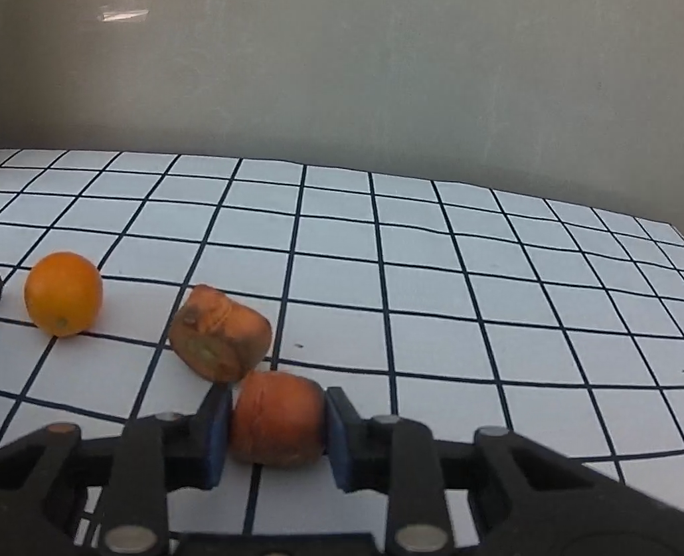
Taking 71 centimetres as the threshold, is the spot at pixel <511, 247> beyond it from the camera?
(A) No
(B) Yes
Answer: (A)
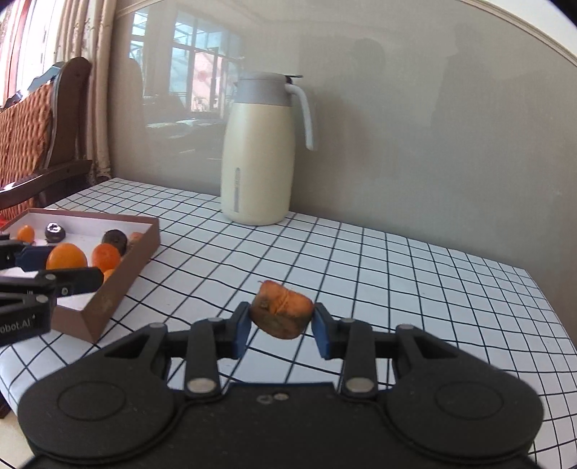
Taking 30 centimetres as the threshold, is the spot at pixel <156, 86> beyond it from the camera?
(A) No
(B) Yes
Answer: (B)
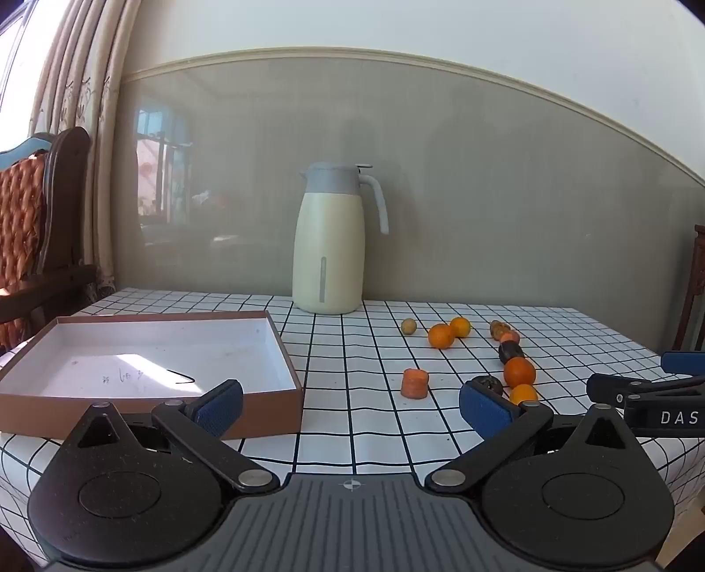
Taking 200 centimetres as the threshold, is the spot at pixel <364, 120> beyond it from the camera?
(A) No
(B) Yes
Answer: (A)
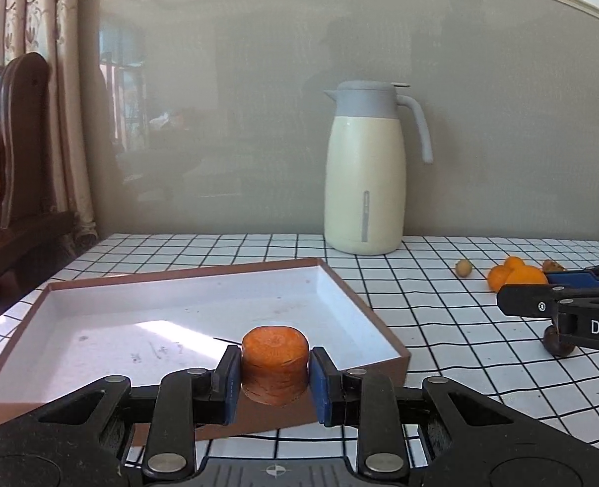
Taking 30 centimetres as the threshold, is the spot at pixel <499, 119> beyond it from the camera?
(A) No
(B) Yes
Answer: (B)
